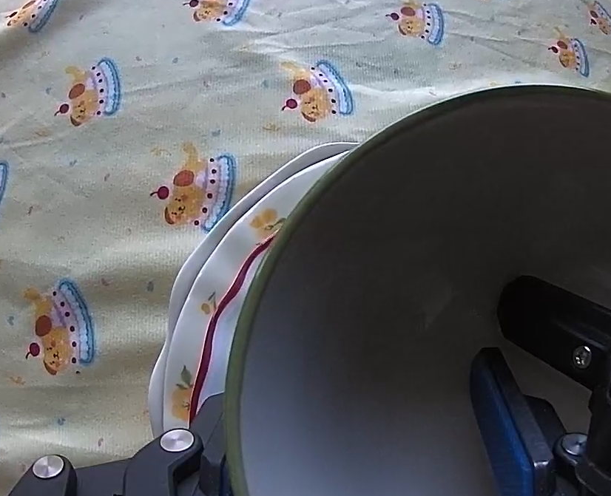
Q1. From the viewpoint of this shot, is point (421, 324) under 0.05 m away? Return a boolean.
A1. False

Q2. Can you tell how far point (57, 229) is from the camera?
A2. I'd estimate 0.185 m.

